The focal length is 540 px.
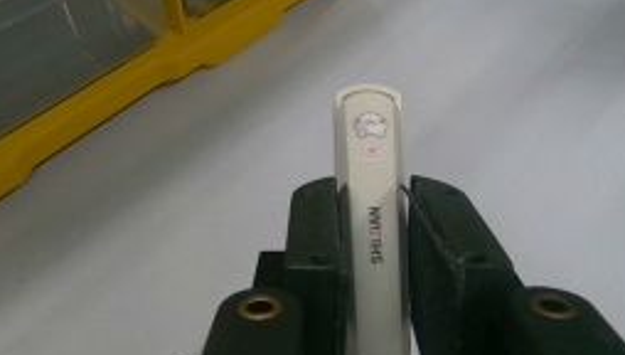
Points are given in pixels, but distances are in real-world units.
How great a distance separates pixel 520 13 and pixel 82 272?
0.303 meters

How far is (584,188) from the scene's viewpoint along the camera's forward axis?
0.887 feet

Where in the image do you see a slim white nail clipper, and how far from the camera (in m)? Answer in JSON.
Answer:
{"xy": [370, 230], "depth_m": 0.091}

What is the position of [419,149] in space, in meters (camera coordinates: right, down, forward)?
(0.056, -0.015, 0.280)

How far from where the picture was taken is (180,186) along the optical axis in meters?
0.259

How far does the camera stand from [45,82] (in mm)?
242

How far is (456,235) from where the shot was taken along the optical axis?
0.080 meters

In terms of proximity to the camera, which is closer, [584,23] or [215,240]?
[215,240]

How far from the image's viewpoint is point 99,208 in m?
0.249

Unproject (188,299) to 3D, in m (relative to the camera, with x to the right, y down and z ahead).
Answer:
(-0.053, 0.052, 0.226)

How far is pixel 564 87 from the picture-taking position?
0.312 m

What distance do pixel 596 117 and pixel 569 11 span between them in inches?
3.72

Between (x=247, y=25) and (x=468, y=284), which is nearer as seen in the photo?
(x=468, y=284)

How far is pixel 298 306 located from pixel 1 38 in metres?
0.202

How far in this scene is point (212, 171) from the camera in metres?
0.265

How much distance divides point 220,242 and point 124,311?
0.163 feet

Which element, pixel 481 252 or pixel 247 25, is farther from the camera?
pixel 247 25

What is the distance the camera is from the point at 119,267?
0.233 meters
